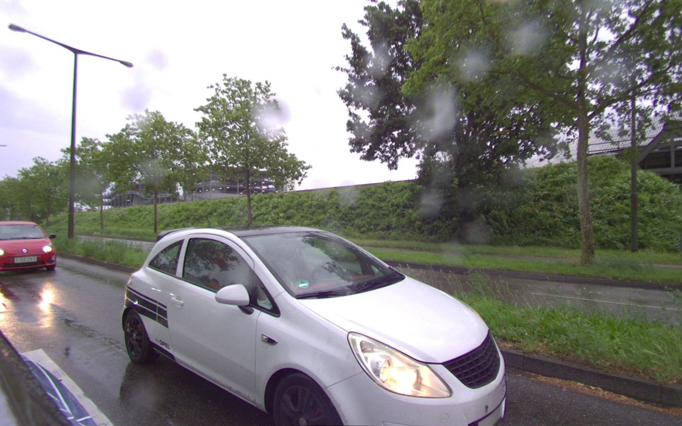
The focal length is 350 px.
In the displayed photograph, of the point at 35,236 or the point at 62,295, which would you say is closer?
the point at 62,295

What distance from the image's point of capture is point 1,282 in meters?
9.80

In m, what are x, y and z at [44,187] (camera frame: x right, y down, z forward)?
(-48.09, -3.84, 58.48)

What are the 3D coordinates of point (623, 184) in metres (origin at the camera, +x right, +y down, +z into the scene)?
(17.77, -1.66, 21.88)

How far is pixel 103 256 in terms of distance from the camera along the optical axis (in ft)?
39.1

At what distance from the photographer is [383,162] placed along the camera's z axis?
26203 mm

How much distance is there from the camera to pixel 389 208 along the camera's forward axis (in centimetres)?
3278

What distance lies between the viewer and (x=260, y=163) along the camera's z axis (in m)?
22.0

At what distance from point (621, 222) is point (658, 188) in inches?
163

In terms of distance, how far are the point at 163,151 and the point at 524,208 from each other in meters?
30.1

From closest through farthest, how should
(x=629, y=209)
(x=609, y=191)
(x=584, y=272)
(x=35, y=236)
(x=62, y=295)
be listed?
(x=62, y=295)
(x=584, y=272)
(x=35, y=236)
(x=629, y=209)
(x=609, y=191)

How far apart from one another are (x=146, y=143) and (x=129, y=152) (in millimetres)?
1594

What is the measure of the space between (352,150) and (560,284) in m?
17.2

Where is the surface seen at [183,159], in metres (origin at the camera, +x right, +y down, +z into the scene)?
(-14.59, -4.83, 34.01)

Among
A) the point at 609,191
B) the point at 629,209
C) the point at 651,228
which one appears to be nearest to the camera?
the point at 651,228

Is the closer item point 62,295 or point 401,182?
point 62,295

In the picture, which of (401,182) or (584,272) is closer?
(584,272)

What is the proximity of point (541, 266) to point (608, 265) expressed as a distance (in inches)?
65.8

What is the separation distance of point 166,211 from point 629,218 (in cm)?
7188

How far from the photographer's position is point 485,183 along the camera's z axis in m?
21.5

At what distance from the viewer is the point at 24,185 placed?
2371 inches

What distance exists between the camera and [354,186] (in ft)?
144

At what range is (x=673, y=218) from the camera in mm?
18926
